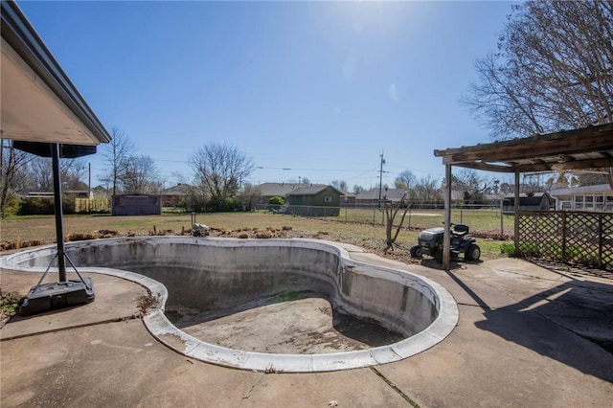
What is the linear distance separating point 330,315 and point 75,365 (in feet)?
16.1

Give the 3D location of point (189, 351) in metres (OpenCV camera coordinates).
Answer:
(-1.16, 1.47, 2.91)

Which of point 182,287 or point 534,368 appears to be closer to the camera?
point 534,368

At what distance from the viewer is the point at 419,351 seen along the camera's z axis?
2.96 metres

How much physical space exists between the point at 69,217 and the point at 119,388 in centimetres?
2629

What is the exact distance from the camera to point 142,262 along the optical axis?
9.97m

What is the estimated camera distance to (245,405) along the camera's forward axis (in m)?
2.12

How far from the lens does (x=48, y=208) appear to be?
24.3m

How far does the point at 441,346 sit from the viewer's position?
307cm

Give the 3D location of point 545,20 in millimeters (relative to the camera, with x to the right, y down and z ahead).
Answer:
(6529, -5011, 8008)

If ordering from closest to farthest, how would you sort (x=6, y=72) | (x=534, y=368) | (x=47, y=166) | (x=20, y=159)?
1. (x=6, y=72)
2. (x=534, y=368)
3. (x=20, y=159)
4. (x=47, y=166)

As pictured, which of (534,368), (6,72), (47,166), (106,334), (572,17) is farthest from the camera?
(47,166)

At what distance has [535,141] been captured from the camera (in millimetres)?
5043

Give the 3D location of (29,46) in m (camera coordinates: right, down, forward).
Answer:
(-1.67, -0.95, 1.77)

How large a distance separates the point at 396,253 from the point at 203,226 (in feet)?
24.4

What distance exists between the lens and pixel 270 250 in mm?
9961

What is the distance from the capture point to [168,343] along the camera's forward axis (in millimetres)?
3080

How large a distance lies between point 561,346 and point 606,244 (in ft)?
18.1

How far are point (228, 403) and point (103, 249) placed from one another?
9699mm

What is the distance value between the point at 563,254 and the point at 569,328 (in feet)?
15.6

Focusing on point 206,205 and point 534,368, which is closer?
point 534,368

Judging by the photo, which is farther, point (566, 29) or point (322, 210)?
point (322, 210)

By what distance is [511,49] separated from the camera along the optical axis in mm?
9039
